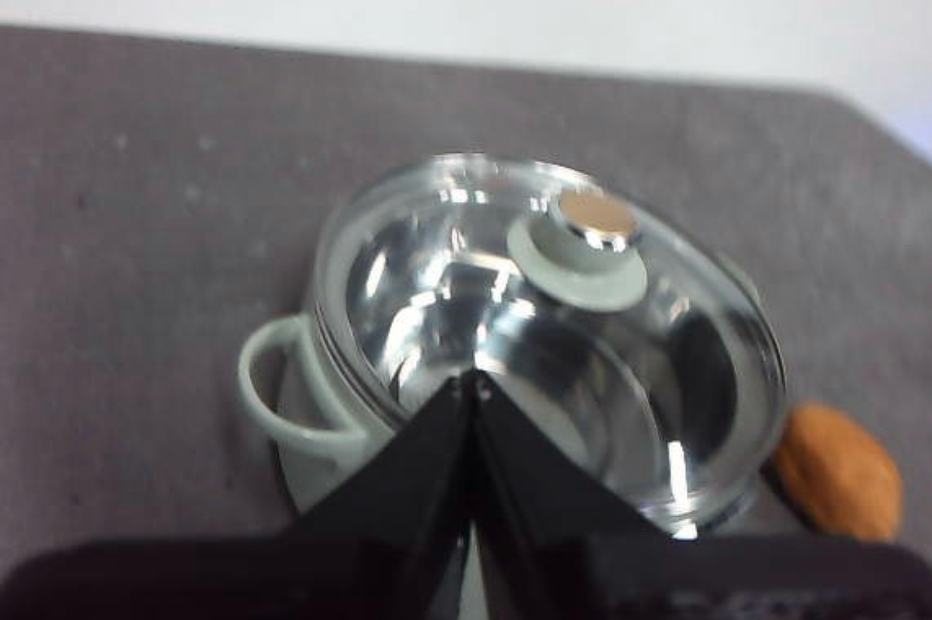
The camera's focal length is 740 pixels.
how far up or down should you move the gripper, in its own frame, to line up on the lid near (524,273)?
Down: 5.8 cm
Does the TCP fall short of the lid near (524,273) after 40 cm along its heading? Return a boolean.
False
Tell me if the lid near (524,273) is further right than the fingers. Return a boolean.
True
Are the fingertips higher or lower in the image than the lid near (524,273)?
Lower
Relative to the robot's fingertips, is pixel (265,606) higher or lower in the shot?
Lower
